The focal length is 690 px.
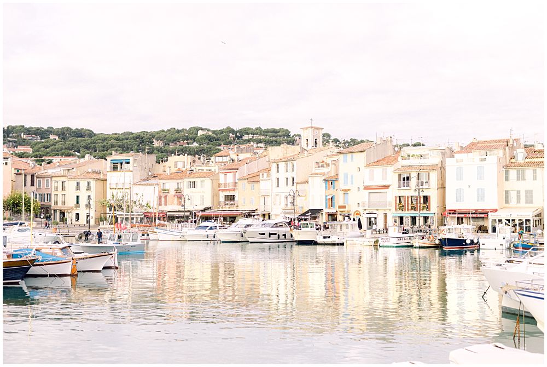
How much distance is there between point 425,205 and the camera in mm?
63125

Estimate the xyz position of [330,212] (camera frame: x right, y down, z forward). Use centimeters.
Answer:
(589, 296, 7150)

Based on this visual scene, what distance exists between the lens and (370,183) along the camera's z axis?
67.9 metres

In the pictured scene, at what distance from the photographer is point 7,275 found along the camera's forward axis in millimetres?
26406

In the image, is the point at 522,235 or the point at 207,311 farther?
the point at 522,235

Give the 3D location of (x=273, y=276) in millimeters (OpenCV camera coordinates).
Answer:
(12, 4189, 31344)

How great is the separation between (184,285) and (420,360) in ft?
48.0

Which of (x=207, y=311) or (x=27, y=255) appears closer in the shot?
(x=207, y=311)

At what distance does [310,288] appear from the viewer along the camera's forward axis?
87.6 feet

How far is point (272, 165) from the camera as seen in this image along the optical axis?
7812 cm

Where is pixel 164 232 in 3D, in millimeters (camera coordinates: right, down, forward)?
(-10192, 4595, 65125)

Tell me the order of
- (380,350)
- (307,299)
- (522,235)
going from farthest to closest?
(522,235) → (307,299) → (380,350)

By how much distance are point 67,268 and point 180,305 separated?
846 centimetres

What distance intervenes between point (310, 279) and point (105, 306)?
10716 millimetres

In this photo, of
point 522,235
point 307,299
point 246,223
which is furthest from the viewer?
point 246,223

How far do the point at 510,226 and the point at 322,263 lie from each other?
70.8 ft

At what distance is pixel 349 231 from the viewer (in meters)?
58.4

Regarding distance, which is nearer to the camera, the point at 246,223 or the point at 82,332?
the point at 82,332

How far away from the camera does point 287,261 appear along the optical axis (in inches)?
1587

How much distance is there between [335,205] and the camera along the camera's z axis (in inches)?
2817

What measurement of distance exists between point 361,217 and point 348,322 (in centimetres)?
4983

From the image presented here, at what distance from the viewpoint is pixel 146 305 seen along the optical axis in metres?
22.5

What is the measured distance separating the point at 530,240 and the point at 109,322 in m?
37.0
